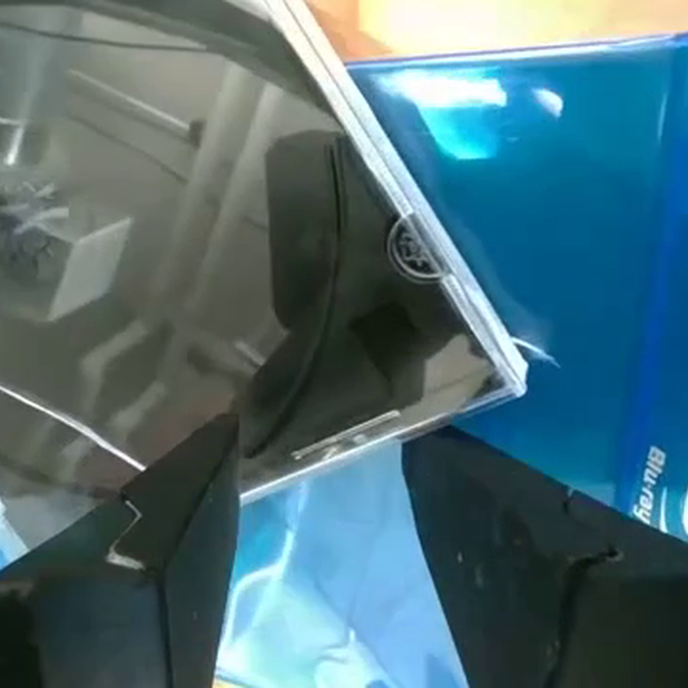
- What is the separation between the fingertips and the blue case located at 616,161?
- 2.4 inches
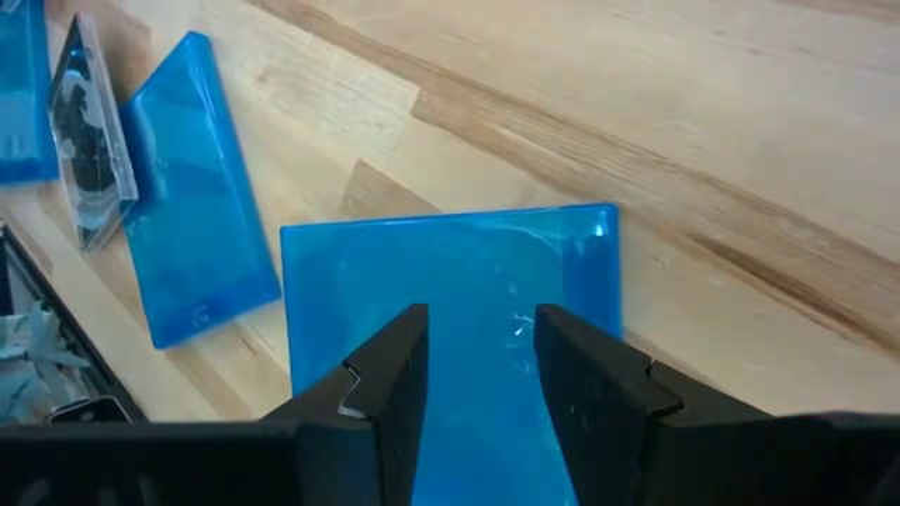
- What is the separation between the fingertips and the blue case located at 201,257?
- 9.6 inches
